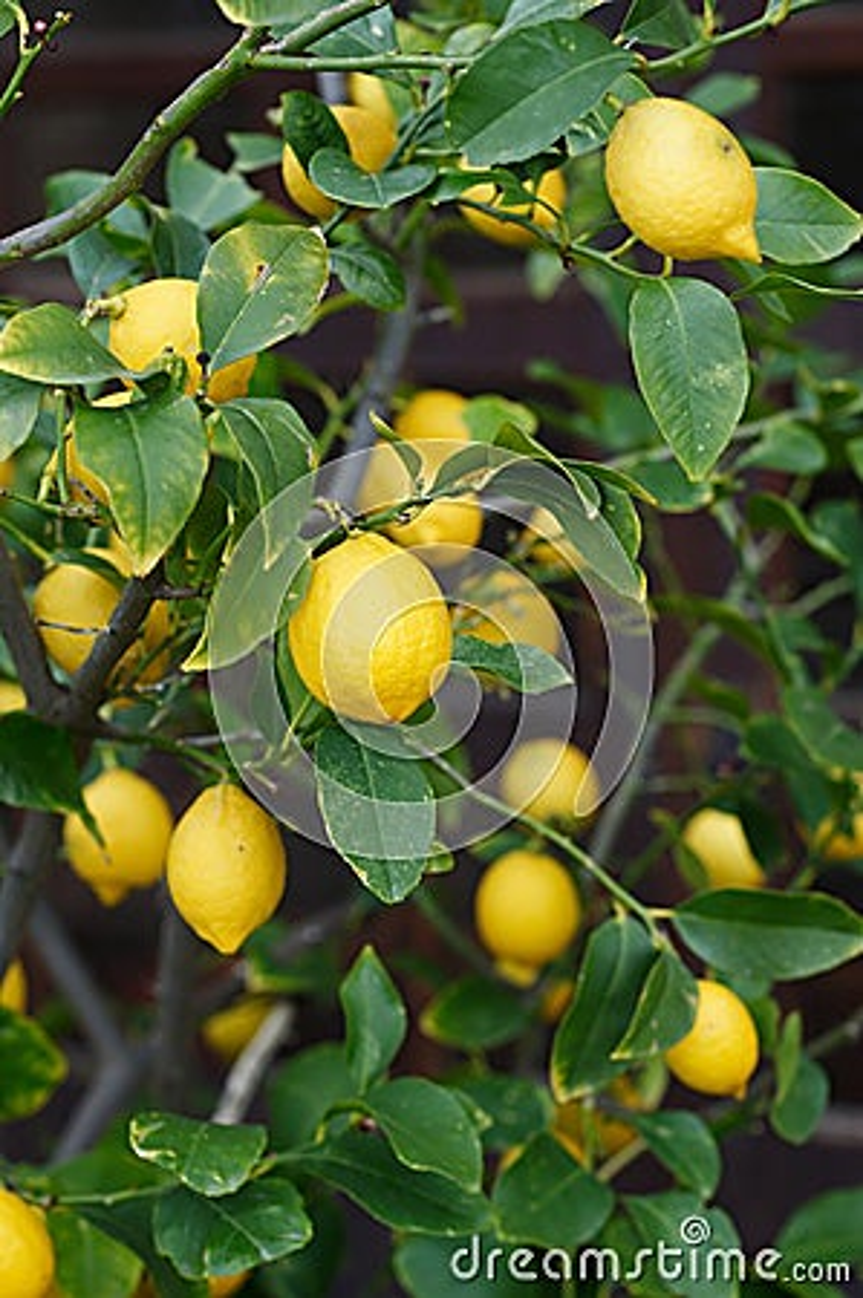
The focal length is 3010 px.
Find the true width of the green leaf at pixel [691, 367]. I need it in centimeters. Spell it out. Four centimetres
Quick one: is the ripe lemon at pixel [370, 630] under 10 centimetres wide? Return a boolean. True
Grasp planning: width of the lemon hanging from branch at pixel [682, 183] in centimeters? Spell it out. Five centimetres
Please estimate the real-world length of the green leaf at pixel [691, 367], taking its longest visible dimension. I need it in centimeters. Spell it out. Seven centimetres
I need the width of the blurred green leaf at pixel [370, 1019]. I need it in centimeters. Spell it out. Three centimetres
